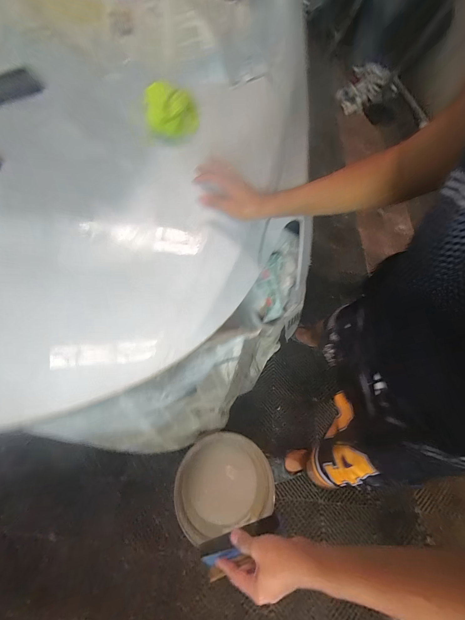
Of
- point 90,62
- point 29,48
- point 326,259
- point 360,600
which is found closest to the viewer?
point 360,600

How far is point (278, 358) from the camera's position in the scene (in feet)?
4.177

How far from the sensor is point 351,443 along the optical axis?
1.721 ft

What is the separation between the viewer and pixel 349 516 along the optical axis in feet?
3.285

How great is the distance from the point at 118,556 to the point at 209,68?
1.557m

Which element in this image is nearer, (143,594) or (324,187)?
(324,187)

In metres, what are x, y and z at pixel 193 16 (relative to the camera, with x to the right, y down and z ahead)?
(-0.086, -0.641, 0.547)

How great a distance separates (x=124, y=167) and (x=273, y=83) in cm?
51.5

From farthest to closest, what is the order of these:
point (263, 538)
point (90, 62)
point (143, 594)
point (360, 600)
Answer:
point (143, 594)
point (90, 62)
point (263, 538)
point (360, 600)

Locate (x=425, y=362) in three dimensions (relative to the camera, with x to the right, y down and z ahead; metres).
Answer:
(0.364, 0.100, 0.474)

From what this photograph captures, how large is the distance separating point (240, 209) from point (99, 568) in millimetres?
1231

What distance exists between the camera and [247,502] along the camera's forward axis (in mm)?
922

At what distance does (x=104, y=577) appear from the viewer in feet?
2.771

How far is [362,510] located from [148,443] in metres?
0.932

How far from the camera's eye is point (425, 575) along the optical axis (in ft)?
0.946

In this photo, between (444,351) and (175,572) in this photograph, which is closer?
(444,351)

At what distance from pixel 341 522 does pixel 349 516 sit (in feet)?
0.136

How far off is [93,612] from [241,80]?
1626 millimetres

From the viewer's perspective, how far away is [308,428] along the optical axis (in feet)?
3.777

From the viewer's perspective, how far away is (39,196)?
0.563 meters

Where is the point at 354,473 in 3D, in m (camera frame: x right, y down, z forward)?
(0.259, 0.347, 0.532)

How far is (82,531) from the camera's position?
0.897m

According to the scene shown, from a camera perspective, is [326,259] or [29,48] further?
[326,259]
